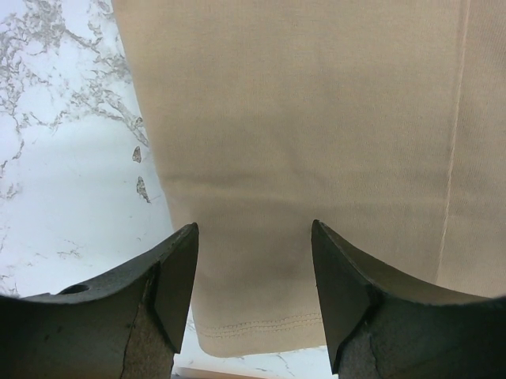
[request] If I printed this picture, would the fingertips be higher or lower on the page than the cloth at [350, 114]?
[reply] Lower.
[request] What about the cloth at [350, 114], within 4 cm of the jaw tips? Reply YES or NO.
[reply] NO.
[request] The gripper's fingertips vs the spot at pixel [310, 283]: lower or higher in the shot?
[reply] Higher.
